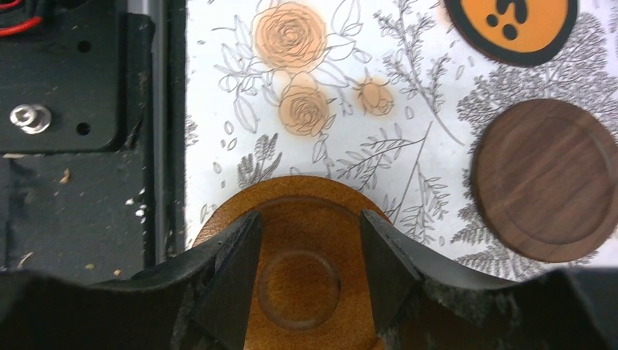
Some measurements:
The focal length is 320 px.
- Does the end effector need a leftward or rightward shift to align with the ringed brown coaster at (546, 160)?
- right
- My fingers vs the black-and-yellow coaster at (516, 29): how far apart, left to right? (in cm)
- right by 11.8 centimetres
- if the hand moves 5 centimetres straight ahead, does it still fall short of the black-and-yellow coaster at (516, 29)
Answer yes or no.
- yes
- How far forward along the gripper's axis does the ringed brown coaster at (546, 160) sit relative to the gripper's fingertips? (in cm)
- 3.6 centimetres
